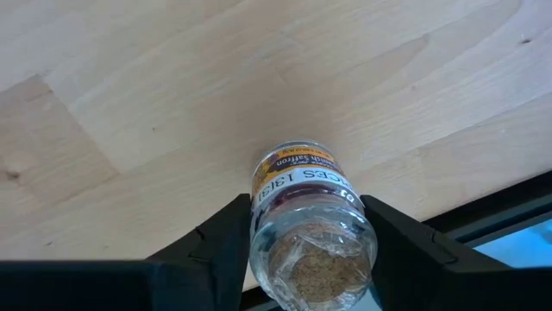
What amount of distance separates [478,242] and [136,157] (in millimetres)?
181

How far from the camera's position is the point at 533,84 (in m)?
0.122

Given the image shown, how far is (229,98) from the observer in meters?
0.112

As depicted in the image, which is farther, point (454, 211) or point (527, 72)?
point (454, 211)

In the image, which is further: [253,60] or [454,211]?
[454,211]

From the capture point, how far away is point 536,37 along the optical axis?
113 mm

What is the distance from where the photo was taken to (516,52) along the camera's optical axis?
115mm

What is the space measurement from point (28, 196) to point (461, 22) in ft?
0.639

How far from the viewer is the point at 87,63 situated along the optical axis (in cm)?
10.1

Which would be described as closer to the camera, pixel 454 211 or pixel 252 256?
pixel 252 256

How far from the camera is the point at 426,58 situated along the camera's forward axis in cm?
11.3

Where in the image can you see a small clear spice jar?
(307, 215)

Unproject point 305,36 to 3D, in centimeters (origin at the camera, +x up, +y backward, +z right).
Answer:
(4.6, -10.4, 1.0)

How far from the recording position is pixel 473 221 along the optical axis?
15.1 centimetres

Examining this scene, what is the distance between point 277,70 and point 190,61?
3.3cm

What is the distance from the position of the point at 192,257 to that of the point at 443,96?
0.119 meters

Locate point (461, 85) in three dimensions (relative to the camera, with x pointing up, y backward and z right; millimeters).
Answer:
(31, -119, 79)

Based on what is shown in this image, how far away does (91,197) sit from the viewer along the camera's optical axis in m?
0.125
